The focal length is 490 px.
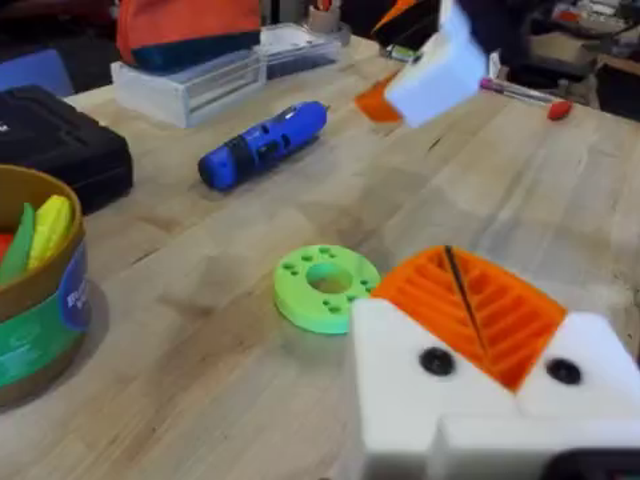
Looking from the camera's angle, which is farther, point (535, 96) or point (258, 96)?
point (535, 96)

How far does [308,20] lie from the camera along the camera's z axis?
918 millimetres

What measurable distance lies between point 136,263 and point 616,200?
54.3 centimetres

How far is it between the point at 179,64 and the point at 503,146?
0.44 meters

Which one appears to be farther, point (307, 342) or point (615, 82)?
point (615, 82)

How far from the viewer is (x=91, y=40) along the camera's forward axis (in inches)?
121.57

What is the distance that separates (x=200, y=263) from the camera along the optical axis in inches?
16.38

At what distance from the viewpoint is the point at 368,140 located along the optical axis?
24.97 inches

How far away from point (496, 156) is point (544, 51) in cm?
101.8

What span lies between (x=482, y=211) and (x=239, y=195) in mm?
262

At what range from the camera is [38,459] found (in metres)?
0.28

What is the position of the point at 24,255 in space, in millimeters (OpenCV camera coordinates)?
(-167, 9, 279)

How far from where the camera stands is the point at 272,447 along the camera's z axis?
29.4 cm

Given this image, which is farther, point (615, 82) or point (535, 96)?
point (615, 82)

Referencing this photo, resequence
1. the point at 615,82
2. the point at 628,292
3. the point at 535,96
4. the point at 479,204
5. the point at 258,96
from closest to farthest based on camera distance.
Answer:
the point at 628,292, the point at 479,204, the point at 258,96, the point at 535,96, the point at 615,82

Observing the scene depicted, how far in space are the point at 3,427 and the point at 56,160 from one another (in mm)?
217

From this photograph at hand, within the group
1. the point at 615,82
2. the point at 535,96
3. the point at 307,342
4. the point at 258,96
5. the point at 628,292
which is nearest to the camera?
the point at 307,342

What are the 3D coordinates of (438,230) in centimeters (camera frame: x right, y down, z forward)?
(12.0, -1.0, 49.2)

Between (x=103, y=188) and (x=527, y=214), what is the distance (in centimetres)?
43.9

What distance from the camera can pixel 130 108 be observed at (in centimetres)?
63.2

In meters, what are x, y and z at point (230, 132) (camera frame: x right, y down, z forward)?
(-0.113, -0.134, 0.613)

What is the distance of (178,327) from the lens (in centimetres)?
36.0

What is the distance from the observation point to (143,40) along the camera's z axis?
0.57 metres
